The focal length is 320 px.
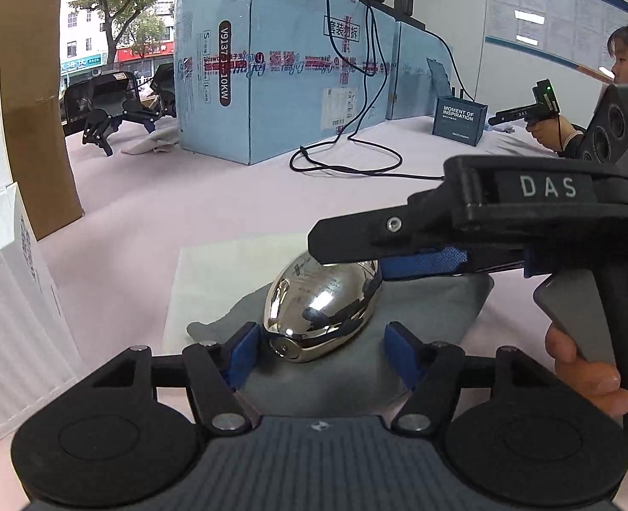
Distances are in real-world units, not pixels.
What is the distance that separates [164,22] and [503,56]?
143.70 inches

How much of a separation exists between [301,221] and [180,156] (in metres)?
0.280

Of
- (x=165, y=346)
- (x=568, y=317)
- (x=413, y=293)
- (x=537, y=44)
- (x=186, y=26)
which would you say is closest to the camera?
(x=568, y=317)

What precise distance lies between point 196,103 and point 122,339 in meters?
0.366

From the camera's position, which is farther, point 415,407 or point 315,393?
point 315,393

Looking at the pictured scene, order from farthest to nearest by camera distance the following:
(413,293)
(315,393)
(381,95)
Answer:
(381,95) > (413,293) > (315,393)

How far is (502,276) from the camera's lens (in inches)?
9.13

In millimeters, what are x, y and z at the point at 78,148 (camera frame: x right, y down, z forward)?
(-527, -237, 533)

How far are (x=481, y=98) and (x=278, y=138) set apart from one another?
2.270 m

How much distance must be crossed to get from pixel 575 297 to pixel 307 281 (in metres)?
0.120

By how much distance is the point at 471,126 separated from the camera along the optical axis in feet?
1.989

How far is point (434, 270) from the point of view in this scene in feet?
0.548

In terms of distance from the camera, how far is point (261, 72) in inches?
13.88

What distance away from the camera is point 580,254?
3.78 inches

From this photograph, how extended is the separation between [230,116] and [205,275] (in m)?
0.265

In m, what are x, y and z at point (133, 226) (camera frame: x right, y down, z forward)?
(-0.177, -0.028, 0.273)

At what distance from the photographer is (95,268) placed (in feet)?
0.710

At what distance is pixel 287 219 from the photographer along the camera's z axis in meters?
0.293

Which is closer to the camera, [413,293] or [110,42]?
[413,293]

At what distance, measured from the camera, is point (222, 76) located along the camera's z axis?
35.4 centimetres

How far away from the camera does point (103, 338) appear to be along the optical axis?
16.3cm

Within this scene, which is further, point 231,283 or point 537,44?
point 537,44

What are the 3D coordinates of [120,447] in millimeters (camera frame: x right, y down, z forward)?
(-39, 38, 46)
